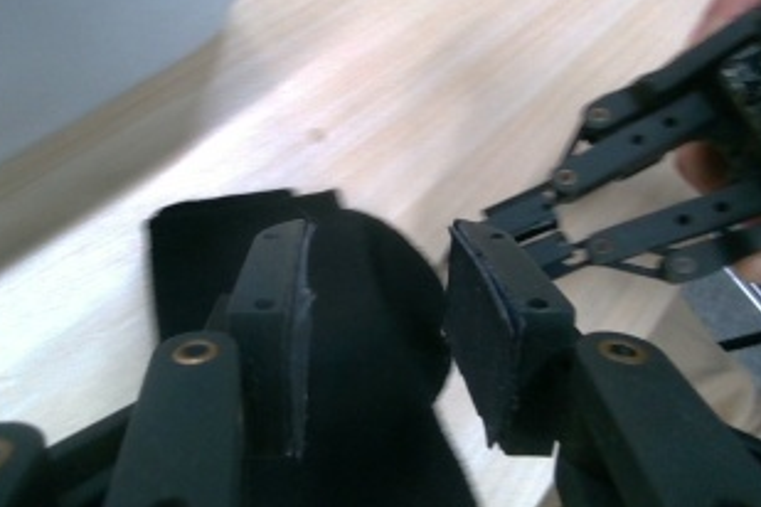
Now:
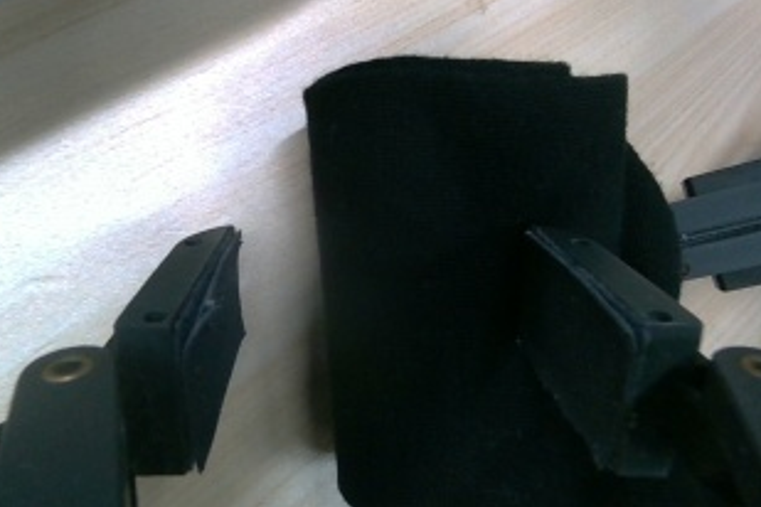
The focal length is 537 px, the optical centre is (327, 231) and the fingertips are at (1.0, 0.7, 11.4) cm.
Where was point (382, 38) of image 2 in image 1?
[244, 171]
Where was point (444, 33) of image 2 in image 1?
[292, 160]
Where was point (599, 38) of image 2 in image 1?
[417, 145]
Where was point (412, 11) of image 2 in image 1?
[266, 147]
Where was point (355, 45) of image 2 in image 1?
[224, 179]
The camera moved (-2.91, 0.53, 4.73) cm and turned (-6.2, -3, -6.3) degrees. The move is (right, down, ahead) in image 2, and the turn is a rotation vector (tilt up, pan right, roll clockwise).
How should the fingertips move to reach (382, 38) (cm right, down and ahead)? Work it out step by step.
Same point in image 1: (244, 171)
Lens distortion: small
Corrected for the turn = (244, 171) rotated by (6.2, 3, 6.3) degrees = (282, 105)
Parallax in x = 282 - 382 = -100 px
Pixels from centre = 282 - 327 = -45 px
Depth = (focal length × move right - pixels from centre × move ahead) / parallax = (537 × (-2.91) - (-45) × 4.73) / (-100) = (-1562.67 - (-212.85)) / (-100) = -1349.82 / (-100) = 13.5 cm
Right of the camera = (x - centre x) × depth / focal length = (382 - 327) × 13.5 / 537 = 1.4 cm
Down from the camera = (y - centre y) × depth / focal length = (38 - 231) × 13.5 / 537 = -4.9 cm
Offset = (right, down, depth) - fingertips = (1.4, -4.9, 13.5) - (1.0, 0.7, 11.4) = (0.4, -5.6, 2.1) cm
Between the fingers? no
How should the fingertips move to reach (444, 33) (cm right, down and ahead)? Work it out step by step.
Same point in image 1: (292, 160)
Lens distortion: small
Corrected for the turn = (292, 160) rotated by (6.2, 3, 6.3) degrees = (331, 98)
Parallax in x = 331 - 444 = -113 px
Pixels from centre = 331 - 327 = 4 px
Depth = (focal length × move right - pixels from centre × move ahead) / parallax = (537 × (-2.91) - 4 × 4.73) / (-113) = (-1562.67 - 18.92) / (-113) = -1581.59 / (-113) = 14.0 cm
Right of the camera = (x - centre x) × depth / focal length = (444 - 327) × 14.0 / 537 = 3.1 cm
Down from the camera = (y - centre y) × depth / focal length = (33 - 231) × 14.0 / 537 = -5.2 cm
Offset = (right, down, depth) - fingertips = (3.1, -5.2, 14.0) - (1.0, 0.7, 11.4) = (2.1, -5.9, 2.6) cm
Between the fingers? no
